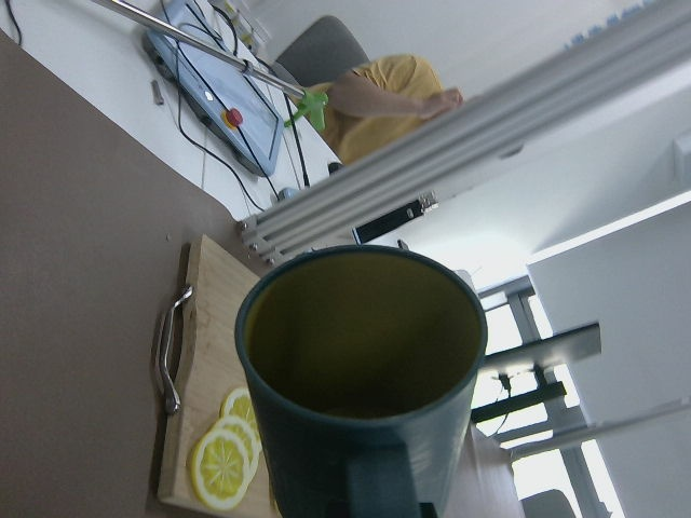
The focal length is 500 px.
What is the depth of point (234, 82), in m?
0.945
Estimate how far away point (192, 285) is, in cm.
45.7
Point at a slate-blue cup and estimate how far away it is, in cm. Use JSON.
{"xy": [361, 340], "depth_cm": 19.0}
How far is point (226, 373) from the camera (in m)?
0.442
